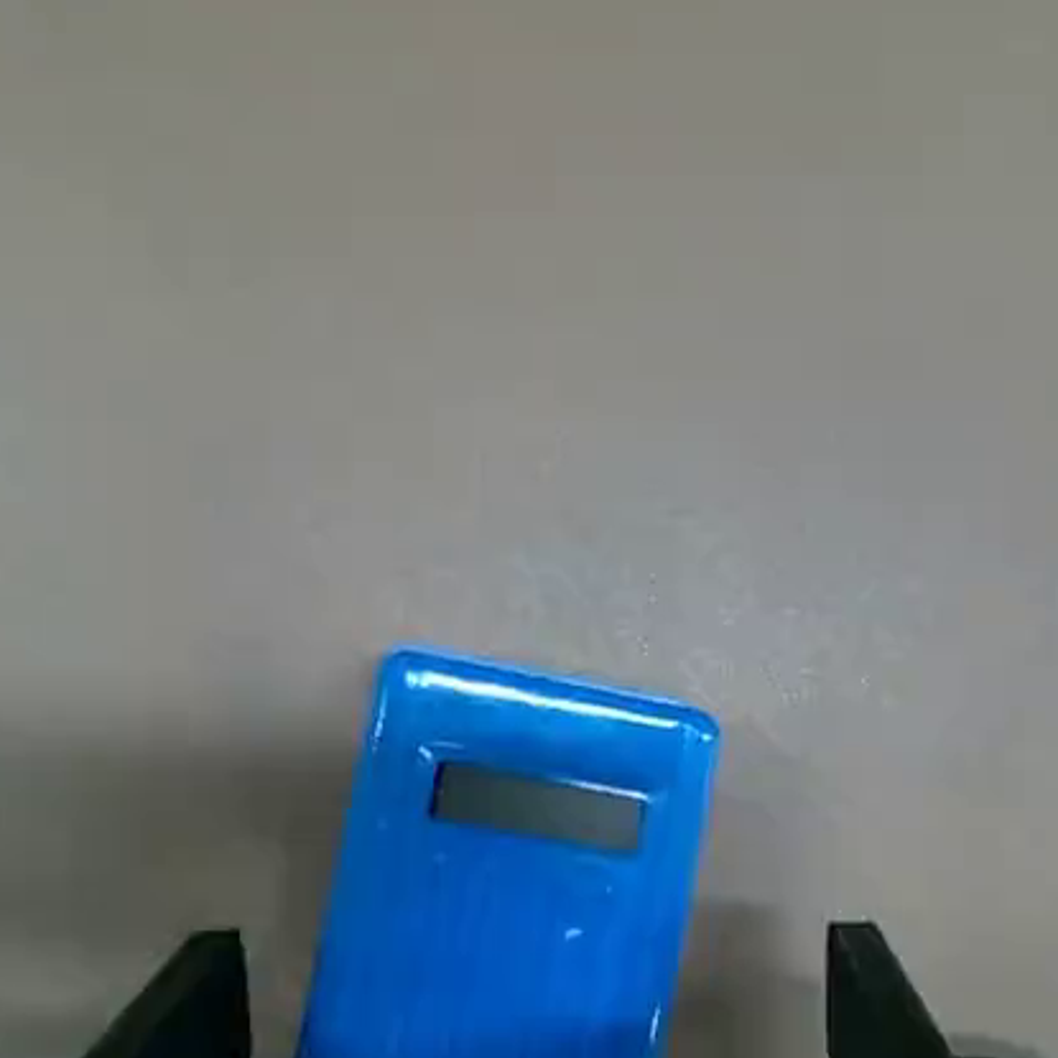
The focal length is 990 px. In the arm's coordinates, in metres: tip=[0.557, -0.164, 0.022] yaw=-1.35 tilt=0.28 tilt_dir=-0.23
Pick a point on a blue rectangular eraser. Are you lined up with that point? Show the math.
Blue rectangular eraser: at (511, 942)
Spot straight below the gripper: (545, 933)
Error right in the picture ≈ -0.006 m
Error up in the picture ≈ 0.002 m
Picture right, in the arm's axes = (cos(yaw), sin(yaw)) = (cos(-1.35), sin(-1.35)) = (0.219, -0.976)
Picture up, in the arm's axes = (-sin(yaw), cos(yaw)) = (0.976, 0.219)
Move = error right × picture right + error up × picture up = -0.006 × (0.219, -0.976) + 0.002 × (0.976, 0.219) = (0.001, 0.006) m
New position = tip + move = (0.557, -0.164) + (0.001, 0.006) = (0.558, -0.158) m
Distance to move = √(0.001² + 0.006²) = 0.006 m
Lined up (within 0.02 m)? 0.006 < 0.02, so yes
